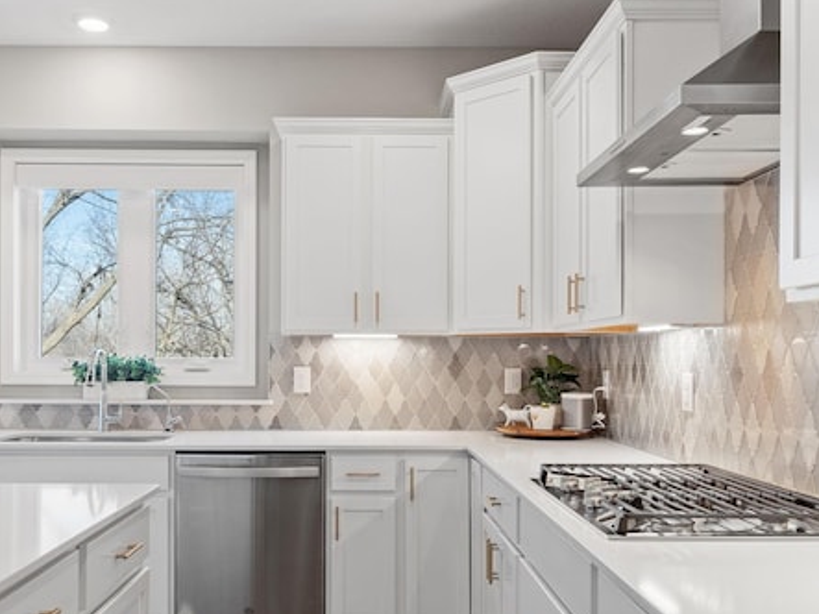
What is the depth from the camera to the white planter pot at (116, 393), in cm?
394.3
